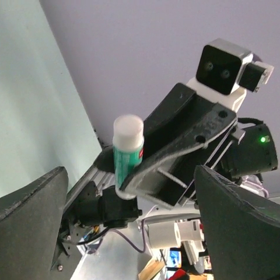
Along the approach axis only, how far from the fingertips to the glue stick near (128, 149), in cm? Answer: 1.1 centimetres
